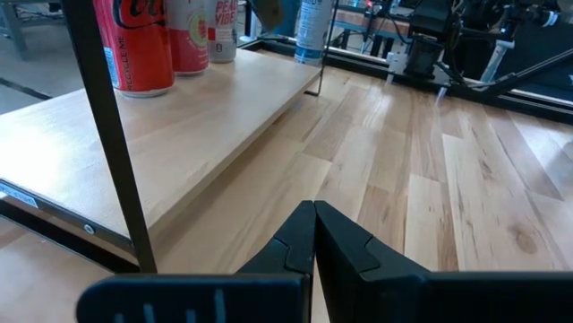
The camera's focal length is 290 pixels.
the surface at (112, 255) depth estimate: 7.8 inches.
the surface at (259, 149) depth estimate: 13.4 inches.
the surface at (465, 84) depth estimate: 23.3 inches.
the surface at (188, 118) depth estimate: 11.2 inches.
